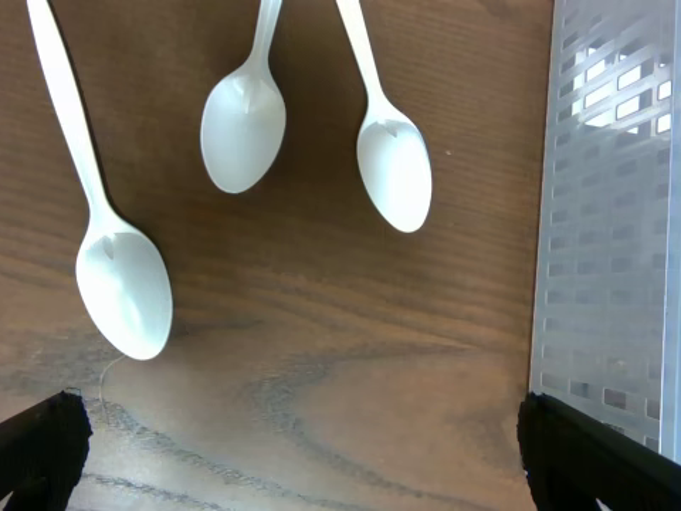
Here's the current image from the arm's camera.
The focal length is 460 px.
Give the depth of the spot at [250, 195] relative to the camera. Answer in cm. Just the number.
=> 22
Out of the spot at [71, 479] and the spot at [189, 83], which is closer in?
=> spot at [71, 479]
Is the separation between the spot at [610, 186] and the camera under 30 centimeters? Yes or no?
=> yes
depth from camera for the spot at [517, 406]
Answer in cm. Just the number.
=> 25
